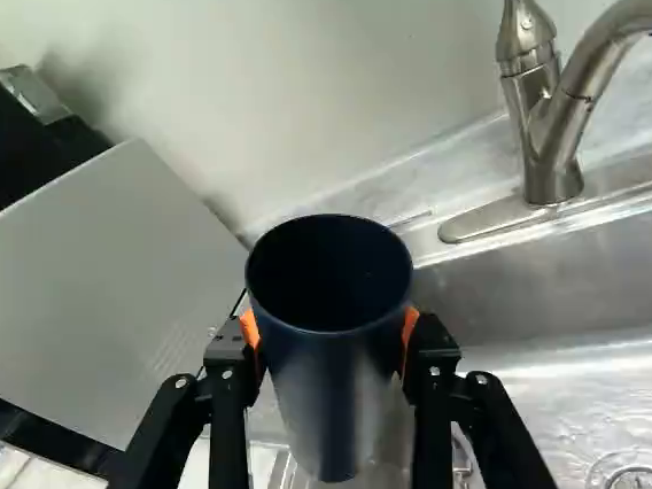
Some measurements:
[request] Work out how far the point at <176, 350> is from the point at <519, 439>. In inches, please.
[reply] roughly 16.1 in
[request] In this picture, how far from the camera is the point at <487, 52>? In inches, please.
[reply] 13.1 in from the camera.
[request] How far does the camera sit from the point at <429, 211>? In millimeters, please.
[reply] The camera is 436 mm from the point at <429, 211>.
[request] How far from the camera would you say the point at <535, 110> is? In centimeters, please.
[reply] It's about 25.0 cm away.
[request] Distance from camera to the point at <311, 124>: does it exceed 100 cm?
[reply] no
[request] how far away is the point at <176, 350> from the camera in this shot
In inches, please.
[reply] Depth: 15.0 in.
